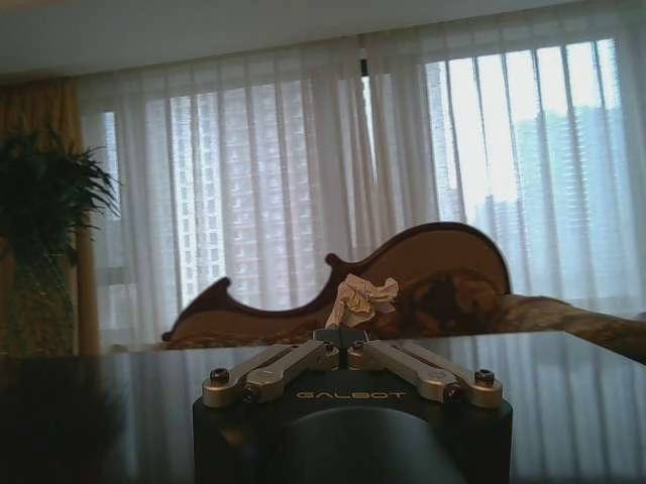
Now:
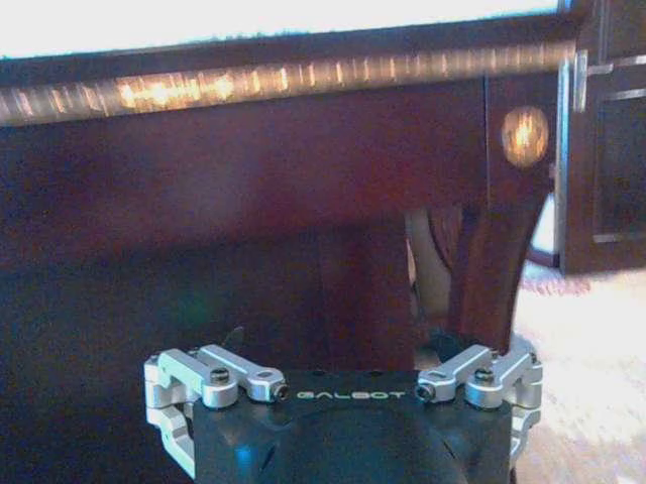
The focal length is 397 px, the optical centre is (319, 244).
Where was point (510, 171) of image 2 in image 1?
out of view
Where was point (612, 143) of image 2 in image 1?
out of view
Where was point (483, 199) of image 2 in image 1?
out of view
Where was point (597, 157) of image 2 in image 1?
out of view
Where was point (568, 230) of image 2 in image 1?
out of view
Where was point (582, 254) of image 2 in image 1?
out of view
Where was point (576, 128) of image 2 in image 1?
out of view
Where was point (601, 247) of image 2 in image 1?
out of view
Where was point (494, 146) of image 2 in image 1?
out of view
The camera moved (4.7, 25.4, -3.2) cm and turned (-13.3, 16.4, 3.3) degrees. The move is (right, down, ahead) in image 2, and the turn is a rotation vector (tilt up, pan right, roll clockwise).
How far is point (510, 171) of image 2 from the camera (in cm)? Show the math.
Same point in image 1: out of view, so can't triangulate
Depth ≈ 37.0 cm
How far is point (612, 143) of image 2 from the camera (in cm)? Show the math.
Same point in image 1: out of view, so can't triangulate
Depth ≈ 170.7 cm
